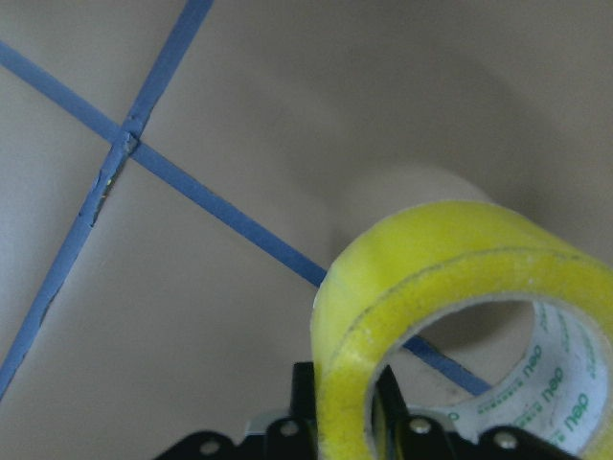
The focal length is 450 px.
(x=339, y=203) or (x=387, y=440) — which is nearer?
(x=387, y=440)

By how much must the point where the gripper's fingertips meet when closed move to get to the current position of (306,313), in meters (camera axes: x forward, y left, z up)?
(0.071, 0.013, 0.014)

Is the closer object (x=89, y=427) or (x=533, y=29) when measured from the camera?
(x=533, y=29)

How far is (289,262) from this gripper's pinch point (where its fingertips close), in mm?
78

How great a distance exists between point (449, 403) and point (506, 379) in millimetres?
39

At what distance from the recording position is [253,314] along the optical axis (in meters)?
0.235

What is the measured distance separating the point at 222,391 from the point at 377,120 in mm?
169

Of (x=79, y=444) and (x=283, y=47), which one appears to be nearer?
(x=283, y=47)

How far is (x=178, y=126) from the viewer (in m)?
0.211

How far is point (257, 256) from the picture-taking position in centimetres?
22.5

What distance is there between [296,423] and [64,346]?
19.7cm

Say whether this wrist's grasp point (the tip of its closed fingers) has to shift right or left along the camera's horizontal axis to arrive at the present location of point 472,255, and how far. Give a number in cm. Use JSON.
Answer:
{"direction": "right", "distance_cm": 3.2}

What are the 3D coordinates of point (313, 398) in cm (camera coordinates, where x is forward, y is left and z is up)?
(13.1, -0.2, -5.0)

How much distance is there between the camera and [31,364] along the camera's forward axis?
0.860 feet

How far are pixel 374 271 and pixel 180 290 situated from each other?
133mm

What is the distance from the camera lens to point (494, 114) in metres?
0.193

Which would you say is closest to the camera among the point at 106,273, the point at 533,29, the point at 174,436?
the point at 533,29

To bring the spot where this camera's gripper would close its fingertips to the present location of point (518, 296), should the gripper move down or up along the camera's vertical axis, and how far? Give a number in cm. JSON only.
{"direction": "up", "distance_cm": 3.9}

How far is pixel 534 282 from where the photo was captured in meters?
0.121

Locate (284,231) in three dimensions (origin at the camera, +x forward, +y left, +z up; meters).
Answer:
(0.219, 0.012, -0.001)

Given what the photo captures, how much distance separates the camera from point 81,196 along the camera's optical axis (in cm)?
22.7

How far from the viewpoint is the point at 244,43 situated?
0.197 meters

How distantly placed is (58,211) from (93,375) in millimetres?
98

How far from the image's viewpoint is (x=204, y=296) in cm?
23.5

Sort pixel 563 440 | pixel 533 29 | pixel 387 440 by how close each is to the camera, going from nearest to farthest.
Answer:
pixel 387 440
pixel 563 440
pixel 533 29

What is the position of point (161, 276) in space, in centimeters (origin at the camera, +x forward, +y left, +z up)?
(23.5, 7.7, -2.4)

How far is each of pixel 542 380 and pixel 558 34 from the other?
14.0cm
